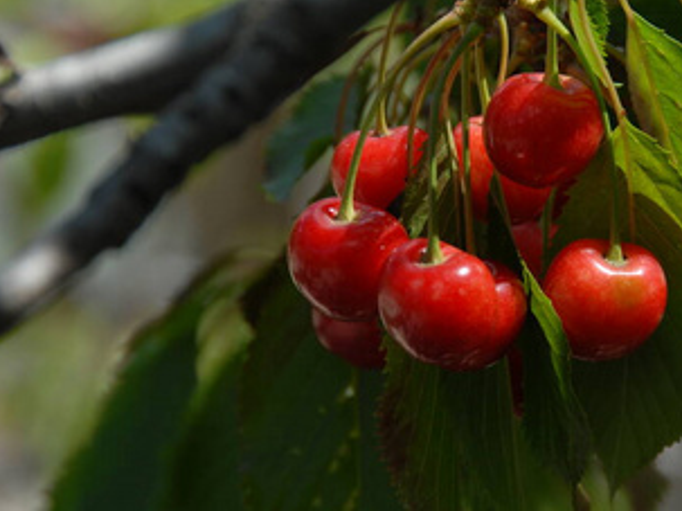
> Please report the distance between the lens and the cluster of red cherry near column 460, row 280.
10.9 inches
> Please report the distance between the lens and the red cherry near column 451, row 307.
10.8 inches
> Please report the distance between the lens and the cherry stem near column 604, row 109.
11.3 inches
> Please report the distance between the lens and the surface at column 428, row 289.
10.8 inches
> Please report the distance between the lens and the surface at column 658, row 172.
11.3 inches
